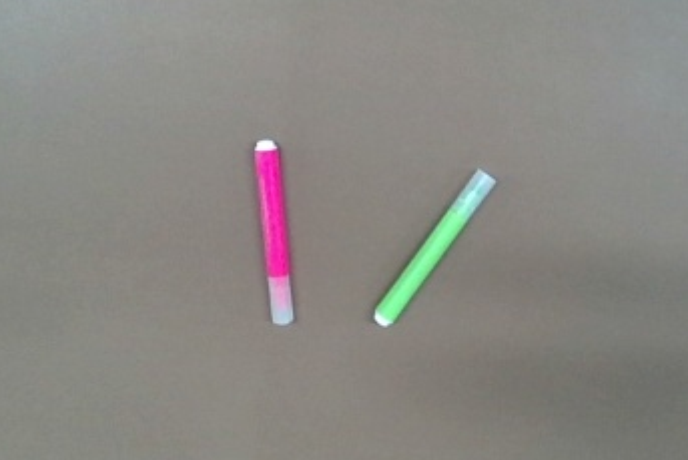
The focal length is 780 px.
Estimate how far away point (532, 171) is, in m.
0.55
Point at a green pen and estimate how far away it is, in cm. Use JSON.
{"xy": [478, 187], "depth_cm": 54.9}
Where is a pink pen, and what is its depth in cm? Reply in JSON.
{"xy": [263, 155], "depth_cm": 54.5}
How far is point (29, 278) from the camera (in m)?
0.57
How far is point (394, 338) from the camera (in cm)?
57.7
